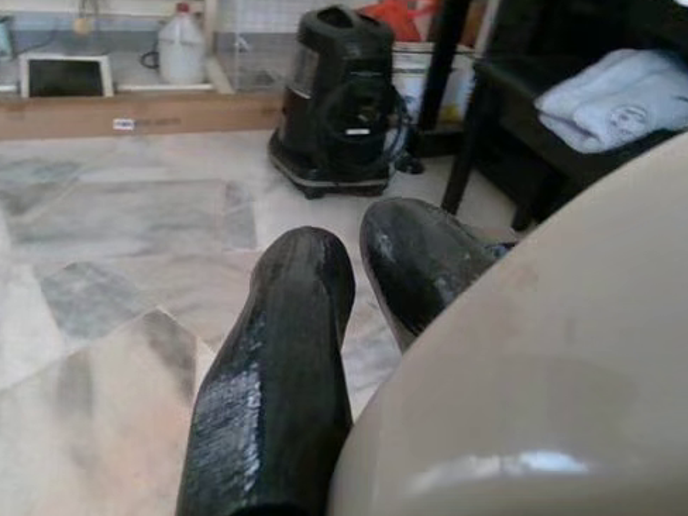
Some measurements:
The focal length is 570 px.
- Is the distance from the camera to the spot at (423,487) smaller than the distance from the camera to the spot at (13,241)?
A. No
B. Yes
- B.
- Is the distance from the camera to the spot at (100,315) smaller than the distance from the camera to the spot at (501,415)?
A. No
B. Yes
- A.
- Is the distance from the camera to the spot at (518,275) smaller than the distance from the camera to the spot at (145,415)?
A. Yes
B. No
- A.
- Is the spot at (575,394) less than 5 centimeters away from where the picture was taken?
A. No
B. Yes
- A.
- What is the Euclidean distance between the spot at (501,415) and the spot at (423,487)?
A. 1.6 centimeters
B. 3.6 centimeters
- A.
